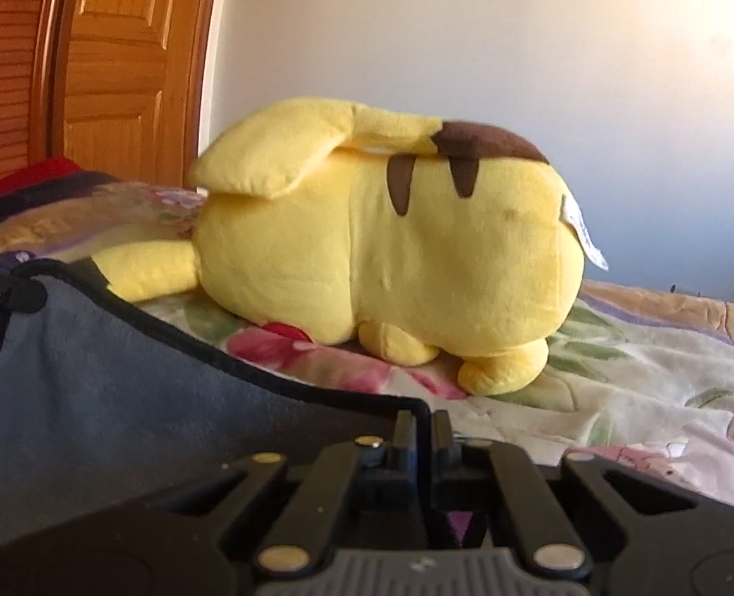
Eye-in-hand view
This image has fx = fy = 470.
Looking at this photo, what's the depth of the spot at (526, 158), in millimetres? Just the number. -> 383
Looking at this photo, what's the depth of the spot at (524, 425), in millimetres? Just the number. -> 334
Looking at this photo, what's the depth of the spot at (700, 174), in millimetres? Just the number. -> 1033
